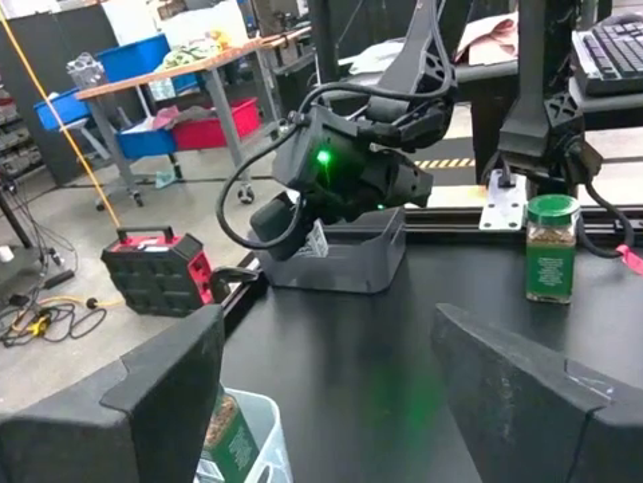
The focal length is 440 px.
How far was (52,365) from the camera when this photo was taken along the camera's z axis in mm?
2009

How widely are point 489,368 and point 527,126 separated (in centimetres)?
48.6

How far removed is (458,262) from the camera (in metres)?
0.567

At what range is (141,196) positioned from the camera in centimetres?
381.6

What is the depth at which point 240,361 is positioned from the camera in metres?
0.498

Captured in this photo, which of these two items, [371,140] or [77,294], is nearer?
[371,140]

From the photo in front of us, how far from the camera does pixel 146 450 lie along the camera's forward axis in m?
0.060

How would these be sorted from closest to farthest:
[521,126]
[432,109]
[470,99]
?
[432,109]
[521,126]
[470,99]

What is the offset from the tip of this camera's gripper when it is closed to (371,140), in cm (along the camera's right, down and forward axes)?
(4.2, -11.0, 28.0)

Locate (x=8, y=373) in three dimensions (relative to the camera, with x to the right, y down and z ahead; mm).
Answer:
(-1560, 658, 2027)

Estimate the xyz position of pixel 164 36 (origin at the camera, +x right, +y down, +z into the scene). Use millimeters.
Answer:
(-1094, -1418, 2932)

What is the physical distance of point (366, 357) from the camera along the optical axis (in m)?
0.462

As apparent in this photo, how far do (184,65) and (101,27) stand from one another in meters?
2.668

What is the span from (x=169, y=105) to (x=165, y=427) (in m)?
4.057

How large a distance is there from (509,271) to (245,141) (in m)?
2.985

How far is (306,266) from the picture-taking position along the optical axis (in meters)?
0.565

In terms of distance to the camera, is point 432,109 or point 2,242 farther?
point 2,242

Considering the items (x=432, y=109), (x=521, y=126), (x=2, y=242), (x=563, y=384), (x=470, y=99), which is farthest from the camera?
(x=2, y=242)

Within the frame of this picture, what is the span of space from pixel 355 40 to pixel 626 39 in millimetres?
559

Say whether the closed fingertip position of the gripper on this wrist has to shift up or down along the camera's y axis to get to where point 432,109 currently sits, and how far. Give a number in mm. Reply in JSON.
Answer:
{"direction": "up", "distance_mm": 136}

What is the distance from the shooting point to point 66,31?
169.58 inches

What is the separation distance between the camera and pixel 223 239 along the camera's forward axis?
2.762 meters

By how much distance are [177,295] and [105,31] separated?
4039mm

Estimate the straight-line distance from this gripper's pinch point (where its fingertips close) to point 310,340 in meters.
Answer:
0.405

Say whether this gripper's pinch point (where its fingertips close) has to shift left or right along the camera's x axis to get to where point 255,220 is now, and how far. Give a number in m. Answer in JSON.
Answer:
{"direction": "left", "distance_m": 0.073}

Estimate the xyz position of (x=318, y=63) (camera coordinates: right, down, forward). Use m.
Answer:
(-0.010, -0.416, 1.020)

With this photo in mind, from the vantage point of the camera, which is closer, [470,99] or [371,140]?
[371,140]
